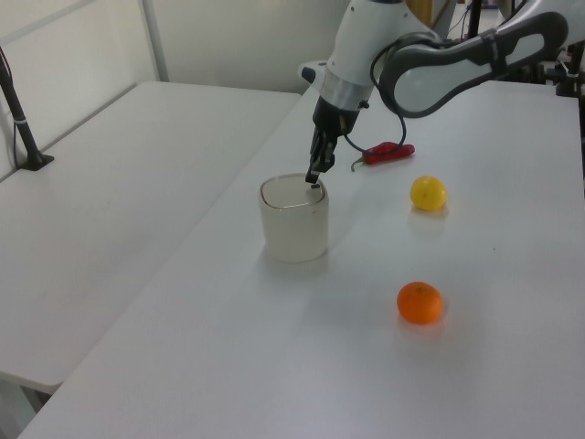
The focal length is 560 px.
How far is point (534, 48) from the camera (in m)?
0.76
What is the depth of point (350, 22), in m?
0.84
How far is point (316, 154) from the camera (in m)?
1.00
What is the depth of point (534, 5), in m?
0.75
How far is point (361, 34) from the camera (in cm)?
83.6
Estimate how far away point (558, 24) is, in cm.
74.1
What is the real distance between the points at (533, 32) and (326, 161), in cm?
37.1
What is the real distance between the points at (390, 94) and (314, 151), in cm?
22.8
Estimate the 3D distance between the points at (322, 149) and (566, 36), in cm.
40.8
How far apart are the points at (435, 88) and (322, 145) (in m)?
0.25
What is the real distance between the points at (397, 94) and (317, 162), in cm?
22.2
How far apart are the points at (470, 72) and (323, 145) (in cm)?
28.4
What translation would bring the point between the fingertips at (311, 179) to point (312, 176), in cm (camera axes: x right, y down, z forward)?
0.1, -0.4, -2.2
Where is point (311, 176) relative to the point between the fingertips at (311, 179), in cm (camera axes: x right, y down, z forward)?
-0.1, -0.4, -2.2
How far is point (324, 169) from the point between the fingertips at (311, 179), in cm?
7.0
